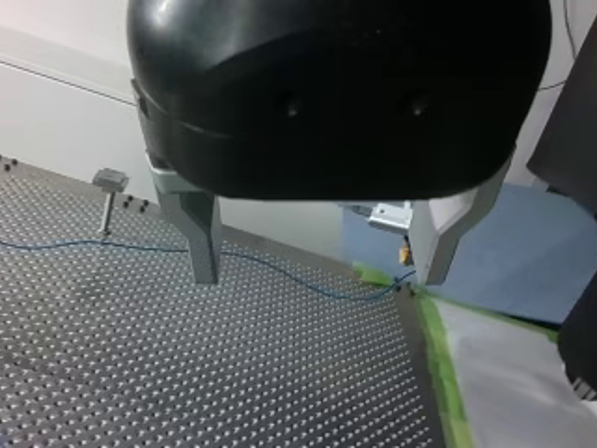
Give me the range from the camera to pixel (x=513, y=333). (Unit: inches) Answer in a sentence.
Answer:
In camera coordinates, pixel (x=513, y=333) has a depth of 42.8 in.
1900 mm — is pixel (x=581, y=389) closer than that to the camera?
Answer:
Yes.
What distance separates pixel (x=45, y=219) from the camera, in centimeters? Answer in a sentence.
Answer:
The z-distance from the camera to pixel (x=45, y=219) is 88.4 cm.
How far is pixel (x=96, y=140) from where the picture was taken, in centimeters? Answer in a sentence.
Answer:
The depth of pixel (x=96, y=140) is 147.4 cm.
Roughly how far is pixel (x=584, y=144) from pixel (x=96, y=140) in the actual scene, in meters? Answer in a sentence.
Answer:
A string stretched from pixel (x=584, y=144) to pixel (x=96, y=140) would measure 1.255 m.
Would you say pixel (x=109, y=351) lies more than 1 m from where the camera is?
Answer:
No.
